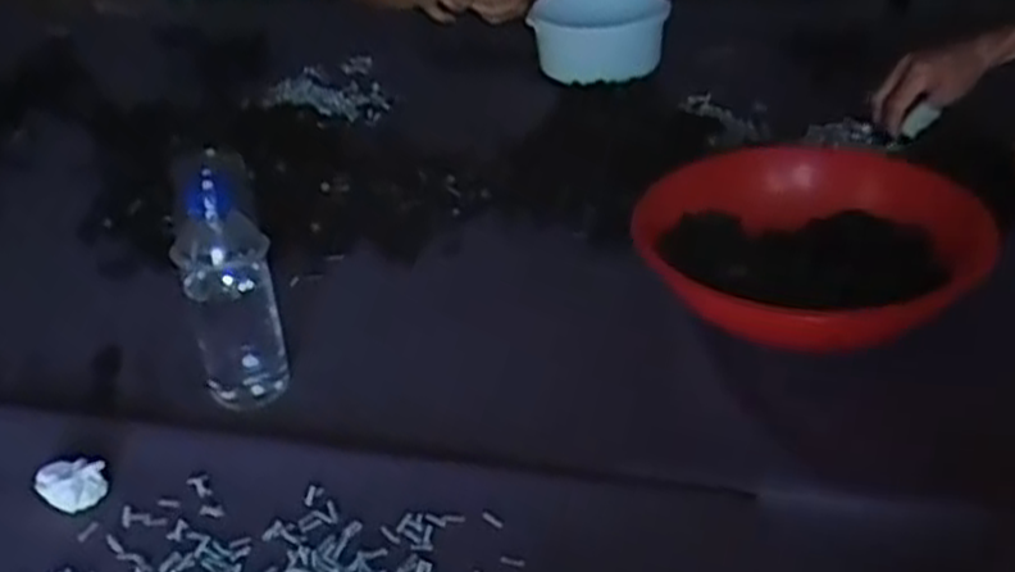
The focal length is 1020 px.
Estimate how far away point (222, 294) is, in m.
0.70
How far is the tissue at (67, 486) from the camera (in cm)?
64.0
